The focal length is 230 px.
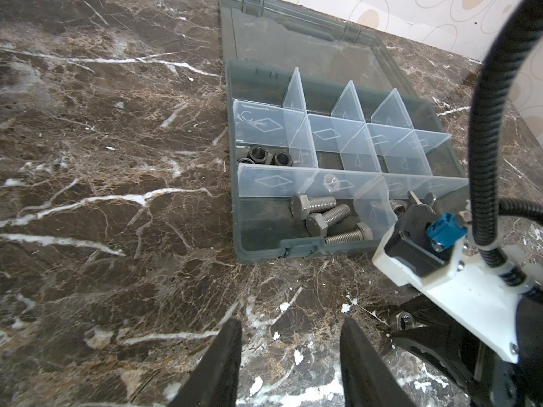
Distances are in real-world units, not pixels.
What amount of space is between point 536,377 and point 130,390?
0.252 metres

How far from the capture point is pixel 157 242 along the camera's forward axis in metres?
0.207

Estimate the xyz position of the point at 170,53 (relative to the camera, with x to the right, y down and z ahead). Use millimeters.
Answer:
(-123, -174, 294)

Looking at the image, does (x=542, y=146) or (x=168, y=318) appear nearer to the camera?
(x=168, y=318)

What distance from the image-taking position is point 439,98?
435 mm

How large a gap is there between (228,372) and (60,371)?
6.22 inches

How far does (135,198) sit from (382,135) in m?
0.275

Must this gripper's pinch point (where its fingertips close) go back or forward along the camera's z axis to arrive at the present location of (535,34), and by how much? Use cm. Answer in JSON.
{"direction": "back", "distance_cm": 3.7}

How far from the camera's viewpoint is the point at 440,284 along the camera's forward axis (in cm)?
13.5

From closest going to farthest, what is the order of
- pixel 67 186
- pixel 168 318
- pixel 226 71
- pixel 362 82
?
pixel 168 318 → pixel 67 186 → pixel 226 71 → pixel 362 82

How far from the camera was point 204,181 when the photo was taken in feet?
0.784

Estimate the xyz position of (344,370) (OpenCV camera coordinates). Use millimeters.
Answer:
(28, 60, 86)

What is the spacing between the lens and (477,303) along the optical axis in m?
0.131

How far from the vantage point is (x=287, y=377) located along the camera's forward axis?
190mm

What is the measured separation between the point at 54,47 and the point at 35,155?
4.86 inches

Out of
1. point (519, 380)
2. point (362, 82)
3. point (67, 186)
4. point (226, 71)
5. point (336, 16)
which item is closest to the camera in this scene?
point (519, 380)

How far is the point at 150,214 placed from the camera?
214mm

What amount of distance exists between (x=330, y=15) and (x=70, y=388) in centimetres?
63.1

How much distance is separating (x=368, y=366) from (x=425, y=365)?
0.744 ft

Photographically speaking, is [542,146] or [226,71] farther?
[542,146]

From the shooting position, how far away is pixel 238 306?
0.202 meters

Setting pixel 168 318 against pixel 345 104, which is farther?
pixel 345 104

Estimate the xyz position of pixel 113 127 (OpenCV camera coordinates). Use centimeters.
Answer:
(-15.3, -7.0, 23.8)

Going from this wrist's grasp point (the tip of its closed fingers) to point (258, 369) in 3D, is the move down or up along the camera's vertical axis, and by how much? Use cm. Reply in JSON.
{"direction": "down", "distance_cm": 7.5}

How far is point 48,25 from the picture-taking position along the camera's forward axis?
0.265m

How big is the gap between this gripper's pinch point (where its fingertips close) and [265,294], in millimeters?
120

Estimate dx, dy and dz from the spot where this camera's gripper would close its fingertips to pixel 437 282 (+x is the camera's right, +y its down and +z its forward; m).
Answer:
(0.092, -0.006, 0.035)
